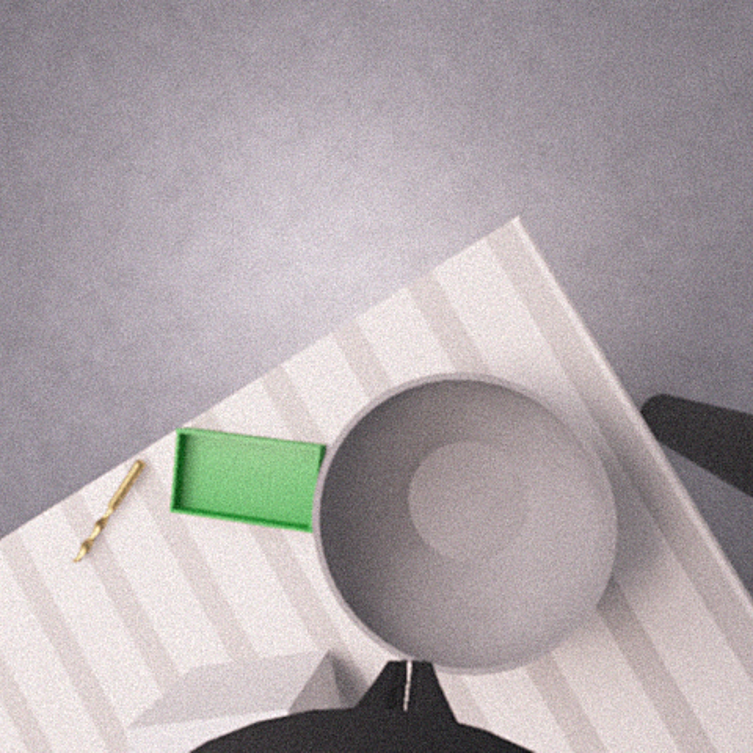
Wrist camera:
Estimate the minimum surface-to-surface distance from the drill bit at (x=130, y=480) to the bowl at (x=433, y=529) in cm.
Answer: 11.4
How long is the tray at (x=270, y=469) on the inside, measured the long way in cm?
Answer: 7.1
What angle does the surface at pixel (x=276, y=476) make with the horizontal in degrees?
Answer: 0
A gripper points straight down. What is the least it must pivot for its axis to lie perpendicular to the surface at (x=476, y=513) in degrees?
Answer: 0
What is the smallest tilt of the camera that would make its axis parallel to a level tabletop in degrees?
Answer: 77
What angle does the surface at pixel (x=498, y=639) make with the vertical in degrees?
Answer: 30
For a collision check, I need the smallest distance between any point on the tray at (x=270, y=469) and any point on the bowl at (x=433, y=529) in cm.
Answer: 2.7
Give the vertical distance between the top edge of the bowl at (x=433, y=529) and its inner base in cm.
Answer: 4.1
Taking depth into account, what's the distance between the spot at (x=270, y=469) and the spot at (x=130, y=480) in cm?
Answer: 7.5
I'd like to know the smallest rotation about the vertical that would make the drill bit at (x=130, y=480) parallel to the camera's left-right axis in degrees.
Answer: 54
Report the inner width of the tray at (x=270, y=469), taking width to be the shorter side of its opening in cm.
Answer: 3.9
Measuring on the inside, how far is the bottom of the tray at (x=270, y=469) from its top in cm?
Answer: 0.8
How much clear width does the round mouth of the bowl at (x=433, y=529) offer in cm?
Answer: 11.8
